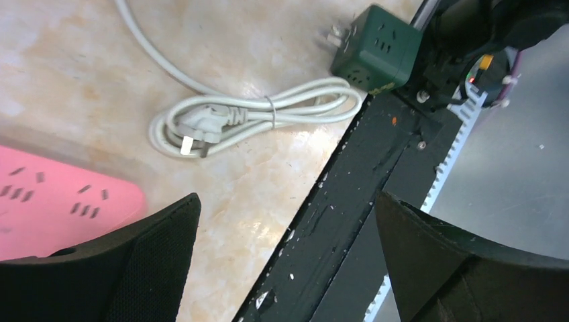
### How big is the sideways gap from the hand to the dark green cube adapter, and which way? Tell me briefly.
Approximately 7.4 cm right.

